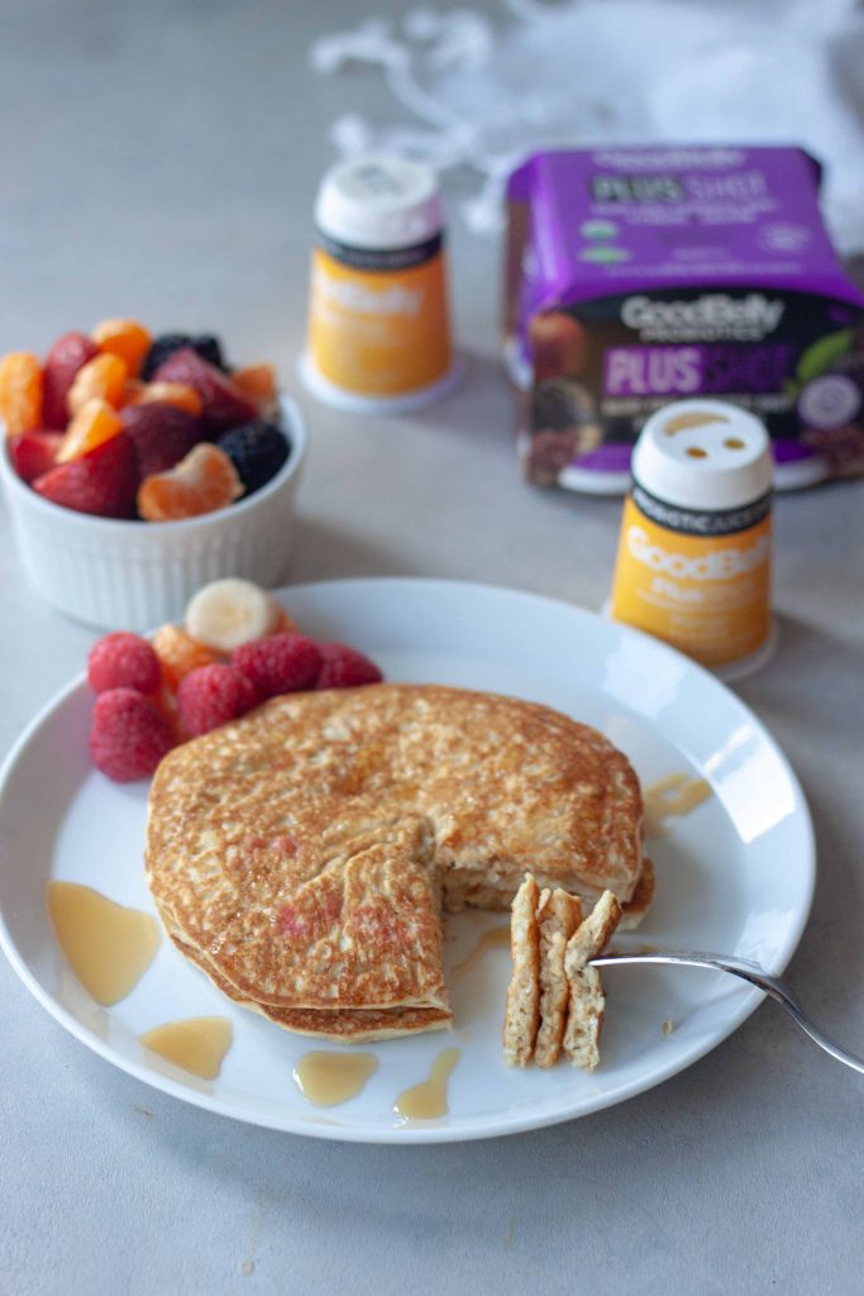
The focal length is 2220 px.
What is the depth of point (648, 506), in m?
0.704
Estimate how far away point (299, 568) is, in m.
0.784
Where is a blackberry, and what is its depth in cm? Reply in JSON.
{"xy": [176, 343], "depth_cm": 75.9}
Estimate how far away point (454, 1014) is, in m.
0.607
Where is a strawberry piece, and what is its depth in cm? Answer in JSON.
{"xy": [95, 481], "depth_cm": 70.9}
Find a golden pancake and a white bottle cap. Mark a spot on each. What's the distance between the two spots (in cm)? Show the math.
Golden pancake: pixel (376, 841), depth ≈ 62.2 cm
White bottle cap: pixel (703, 454), depth ≈ 70.1 cm
Offset in the image plane ≈ 15.3 cm
Depth offset = 70.1 − 62.2 = 7.9 cm
Total distance = √(offset in the image plane² + depth offset²) = √(15.3² + 7.9²) = 17.2 cm
